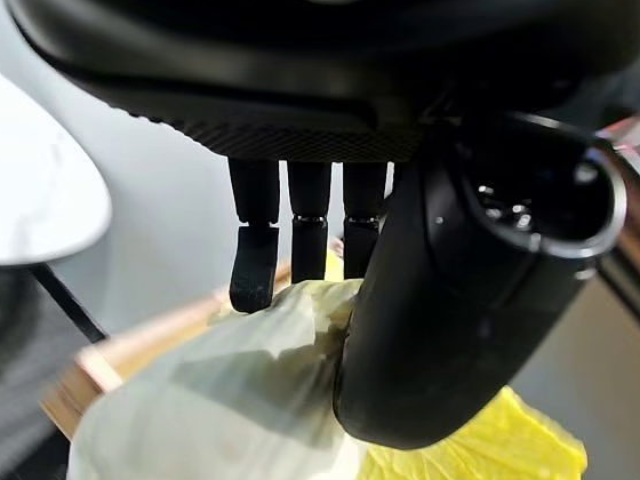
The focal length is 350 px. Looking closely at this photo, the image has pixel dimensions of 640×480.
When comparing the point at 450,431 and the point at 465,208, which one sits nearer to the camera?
the point at 465,208

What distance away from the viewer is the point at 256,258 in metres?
0.144

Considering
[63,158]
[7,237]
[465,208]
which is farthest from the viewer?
[63,158]

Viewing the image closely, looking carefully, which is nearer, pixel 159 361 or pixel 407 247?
pixel 407 247

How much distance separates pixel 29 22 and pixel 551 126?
0.077 meters

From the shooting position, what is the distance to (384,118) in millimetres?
61

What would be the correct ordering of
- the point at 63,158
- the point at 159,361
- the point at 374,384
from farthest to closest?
the point at 63,158, the point at 159,361, the point at 374,384

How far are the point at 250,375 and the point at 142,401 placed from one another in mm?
33

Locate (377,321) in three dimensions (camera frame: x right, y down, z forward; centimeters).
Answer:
(1.1, 1.6, 6.7)

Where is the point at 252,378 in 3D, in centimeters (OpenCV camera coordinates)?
(-2.0, 4.1, 10.4)

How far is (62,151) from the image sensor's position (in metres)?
0.956

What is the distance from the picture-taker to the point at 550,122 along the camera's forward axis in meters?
0.050

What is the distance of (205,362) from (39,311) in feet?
3.715

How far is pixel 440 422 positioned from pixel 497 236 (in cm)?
4.6

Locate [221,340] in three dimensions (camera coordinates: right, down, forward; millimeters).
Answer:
(-33, 33, 118)

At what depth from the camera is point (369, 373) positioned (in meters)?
0.073

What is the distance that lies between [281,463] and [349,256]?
7.7 centimetres

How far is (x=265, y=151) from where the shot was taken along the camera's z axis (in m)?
0.092

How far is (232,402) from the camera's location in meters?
0.100

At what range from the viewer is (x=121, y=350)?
0.886 ft

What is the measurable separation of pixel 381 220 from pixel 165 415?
9.8cm

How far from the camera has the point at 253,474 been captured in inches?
3.56

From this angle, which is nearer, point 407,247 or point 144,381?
point 407,247
